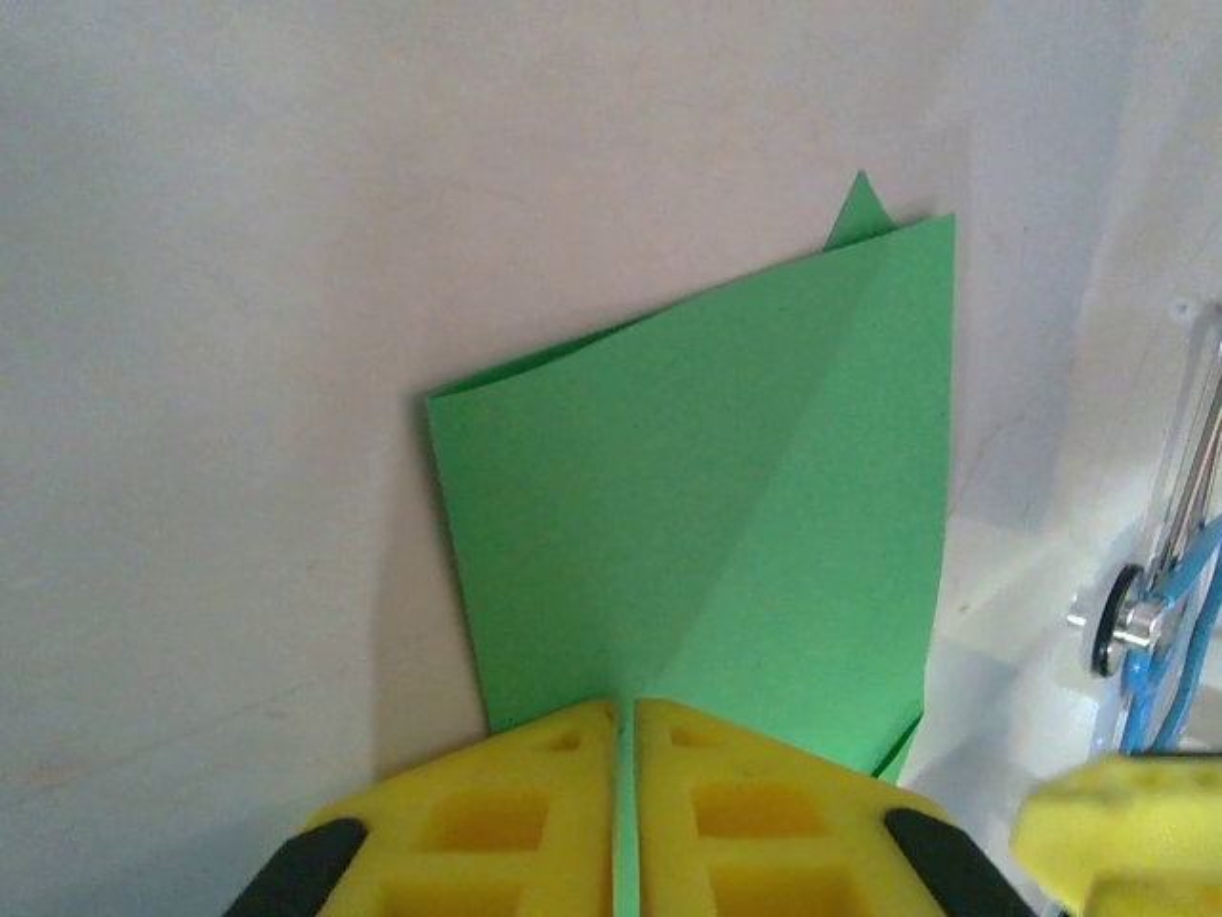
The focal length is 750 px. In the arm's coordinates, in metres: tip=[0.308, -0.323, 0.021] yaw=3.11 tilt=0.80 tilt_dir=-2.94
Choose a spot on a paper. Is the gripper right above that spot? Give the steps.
Paper: at (726, 516)
Spot straight below the gripper: (615, 731)
Gap right in the picture ≈ 0.019 m
Gap up in the picture ≈ 0.024 m
Picture right, in the arm's axes = (cos(yaw), sin(yaw)) = (cos(3.11), sin(3.11)) = (-1.000, 0.032)
Picture up, in the arm's axes = (-sin(yaw), cos(yaw)) = (-0.032, -1.000)
Move = gap right · picture right + gap up · picture up = 0.019 · (-1.000, 0.032) + 0.024 · (-0.032, -1.000) = (-0.020, -0.023) m
Goal = tip + move = (0.308, -0.323) + (-0.020, -0.023) = (0.288, -0.346) m
Distance to move = √((-0.020)² + (-0.023)²) = 0.030 m
Lined up (within 0.02 m)? 0.030 ≥ 0.02, so no
